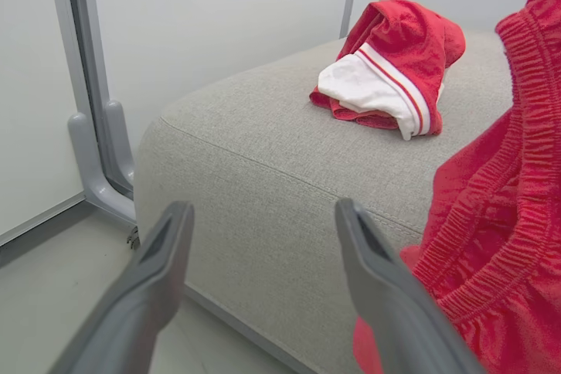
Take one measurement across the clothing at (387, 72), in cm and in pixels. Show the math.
True size ≈ 14.4 cm
Edges: (371, 126), (410, 1)
Apparent size = √((410 - 371)² + (126 - 1)²) = 131 px
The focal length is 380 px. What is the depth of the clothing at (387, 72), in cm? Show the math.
Depth = focal length × true size / apparent size = 380 × 14.4 / 131 = 41.8 cm
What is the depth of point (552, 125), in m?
0.18
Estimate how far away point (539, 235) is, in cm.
18.1
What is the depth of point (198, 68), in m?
0.91
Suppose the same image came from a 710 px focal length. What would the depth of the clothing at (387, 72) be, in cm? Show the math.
Depth = focal length × true size / apparent size = 710 × 14.4 / 131 = 78.0 cm
